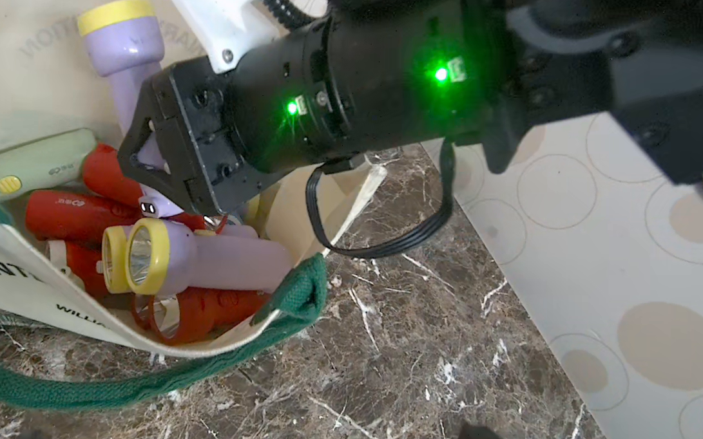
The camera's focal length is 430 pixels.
**Estimate the camera's range to the point at (620,29). [cm] Round it. Format: JSON**
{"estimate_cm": 11}

**Is it more than 24 centimeters from the camera to the point at (203,107)? Format: JSON**
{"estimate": false}

**Which has the larger distance to the camera, the point at (288,418) or the point at (81,295)? Format: JSON**
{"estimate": "point at (288,418)"}

**Is it the case that the point at (585,345) is closer to the camera than the point at (689,93)? Format: JSON**
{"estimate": false}

**Estimate the distance that separates the point at (585,345) and the point at (288,418). [cm] Round it. Format: JSON**
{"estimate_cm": 51}

**Please give distance of the point at (148,242) from the point at (81,295). [cm] Round it. Format: JSON**
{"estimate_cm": 11}

**What's the distance from my viewpoint to the point at (148,242)? [cm] Round it. Format: JSON**
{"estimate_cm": 25}

